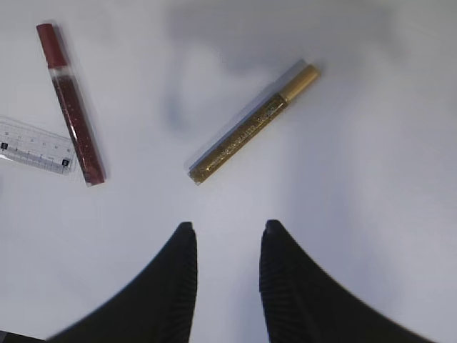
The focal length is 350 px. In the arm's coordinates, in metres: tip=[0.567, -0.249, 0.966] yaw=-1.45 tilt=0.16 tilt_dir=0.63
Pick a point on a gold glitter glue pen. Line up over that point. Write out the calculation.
Gold glitter glue pen: at (253, 123)
Spot straight below the gripper: (239, 132)
Error right in the image ≈ 0.012 m
Error up in the image ≈ 0.007 m
Image right, in the arm's axes = (cos(yaw), sin(yaw)) = (cos(-1.45), sin(-1.45)) = (0.121, -0.993)
Image up, in the arm's axes = (-sin(yaw), cos(yaw)) = (0.993, 0.121)
Move = error right × image right + error up × image up = 0.012 × (0.121, -0.993) + 0.007 × (0.993, 0.121) = (0.008, -0.011) m
Goal = tip + move = (0.567, -0.249) + (0.008, -0.011) = (0.575, -0.260) m
Length of the move = √(0.008² + (-0.011)²) = 0.014 m
Already lined up (within 0.02 m)? 0.014 < 0.02, so yes
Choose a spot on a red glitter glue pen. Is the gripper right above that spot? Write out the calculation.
Red glitter glue pen: at (71, 102)
Spot straight below the gripper: (239, 132)
Error right in the image ≈ -0.134 m
Error up in the image ≈ 0.022 m
Image right, in the arm's axes = (cos(yaw), sin(yaw)) = (cos(-1.45), sin(-1.45)) = (0.121, -0.993)
Image up, in the arm's axes = (-sin(yaw), cos(yaw)) = (0.993, 0.121)
Move = error right × image right + error up × image up = -0.134 × (0.121, -0.993) + 0.022 × (0.993, 0.121) = (0.006, 0.136) m
Goal = tip + move = (0.567, -0.249) + (0.006, 0.136) = (0.573, -0.113) m
Length of the move = √(0.006² + 0.136²) = 0.136 m
Lined up (within 0.02 m)? 0.136 ≥ 0.02, so no
